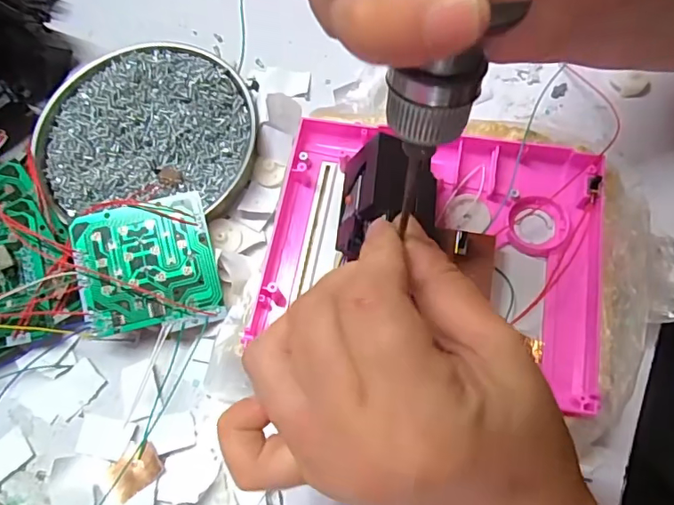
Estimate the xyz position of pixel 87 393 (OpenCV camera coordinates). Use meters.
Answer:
(-0.139, 0.078, 0.285)

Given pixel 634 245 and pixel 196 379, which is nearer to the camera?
pixel 634 245

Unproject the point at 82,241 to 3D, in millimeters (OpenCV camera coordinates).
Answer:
(-139, -6, 280)

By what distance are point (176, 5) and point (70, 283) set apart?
0.742ft

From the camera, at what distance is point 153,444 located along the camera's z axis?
0.878 feet

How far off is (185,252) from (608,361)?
220 millimetres

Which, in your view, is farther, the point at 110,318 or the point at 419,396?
the point at 110,318

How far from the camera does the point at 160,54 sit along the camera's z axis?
33.4cm

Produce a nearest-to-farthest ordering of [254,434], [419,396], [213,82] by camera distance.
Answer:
1. [419,396]
2. [254,434]
3. [213,82]

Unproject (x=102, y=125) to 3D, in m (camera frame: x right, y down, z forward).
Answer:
(-0.149, -0.080, 0.326)

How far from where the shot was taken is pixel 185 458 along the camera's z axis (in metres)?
0.264

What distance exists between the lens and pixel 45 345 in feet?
0.951

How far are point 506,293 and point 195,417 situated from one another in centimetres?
17.6

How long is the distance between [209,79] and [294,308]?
221mm

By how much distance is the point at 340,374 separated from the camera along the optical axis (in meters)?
0.149

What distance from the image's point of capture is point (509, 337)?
167 millimetres

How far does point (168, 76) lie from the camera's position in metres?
0.333

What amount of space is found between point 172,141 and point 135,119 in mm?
29

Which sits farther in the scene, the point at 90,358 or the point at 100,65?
the point at 100,65

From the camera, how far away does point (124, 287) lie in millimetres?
277

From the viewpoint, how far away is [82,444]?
276 millimetres

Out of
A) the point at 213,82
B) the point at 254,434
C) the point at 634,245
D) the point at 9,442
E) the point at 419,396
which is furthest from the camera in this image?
the point at 213,82

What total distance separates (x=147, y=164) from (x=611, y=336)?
27.6cm
